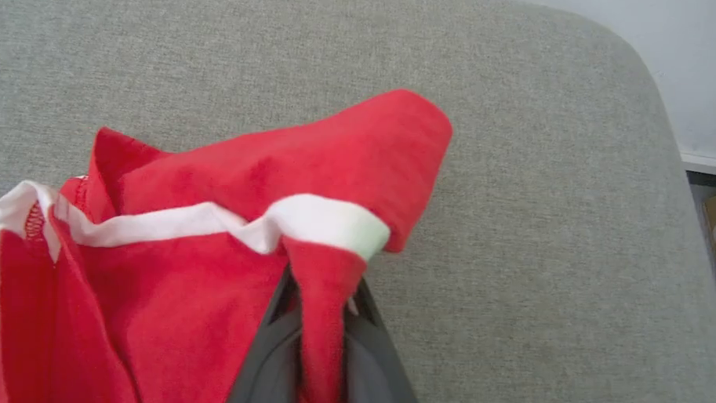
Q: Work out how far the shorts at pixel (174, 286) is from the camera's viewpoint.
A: 5.5 inches
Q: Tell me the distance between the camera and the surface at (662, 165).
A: 10.6 inches
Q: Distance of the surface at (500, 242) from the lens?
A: 8.2 inches
